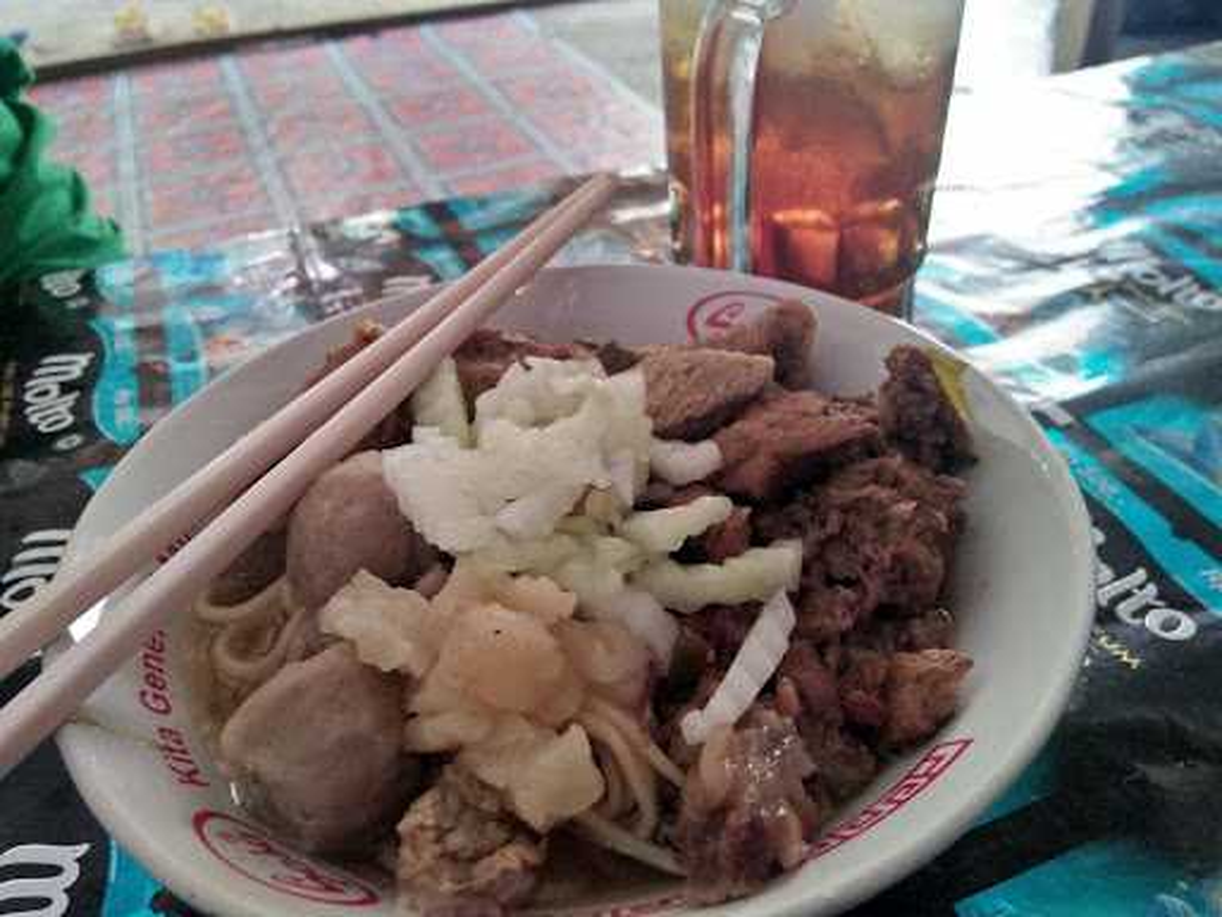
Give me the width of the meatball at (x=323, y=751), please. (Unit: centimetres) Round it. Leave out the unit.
3
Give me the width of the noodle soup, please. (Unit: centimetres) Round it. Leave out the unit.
13
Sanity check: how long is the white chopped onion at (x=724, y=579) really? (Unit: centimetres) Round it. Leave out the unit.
3
